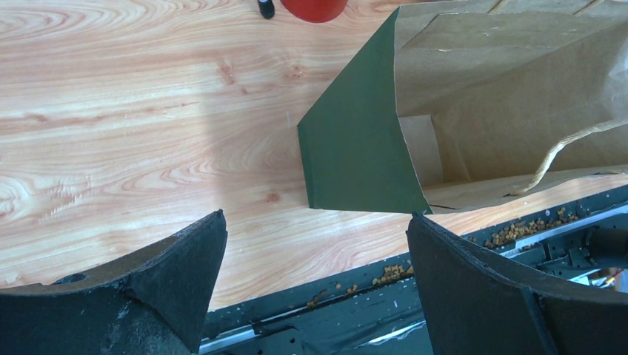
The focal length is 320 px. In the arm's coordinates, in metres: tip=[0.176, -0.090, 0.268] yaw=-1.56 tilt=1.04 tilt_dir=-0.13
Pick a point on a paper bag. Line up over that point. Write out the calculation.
Paper bag: at (478, 78)
Where the gripper would land: (267, 219)
Offset right in the image: about 0.197 m
Offset up in the image: about 0.147 m
Image right, in the arm's axes = (cos(yaw), sin(yaw)) = (cos(-1.56), sin(-1.56)) = (0.011, -1.000)
Image up, in the arm's axes = (-sin(yaw), cos(yaw)) = (1.000, 0.011)
Move = offset right * image right + offset up * image up = 0.197 * (0.011, -1.000) + 0.147 * (1.000, 0.011) = (0.149, -0.195) m
Goal = tip + move = (0.176, -0.090) + (0.149, -0.195) = (0.325, -0.285) m
Length of the move = sqrt(0.149^2 + (-0.195)^2) = 0.245 m
Already lined up (within 0.02 m)? 0.245 >= 0.02, so no
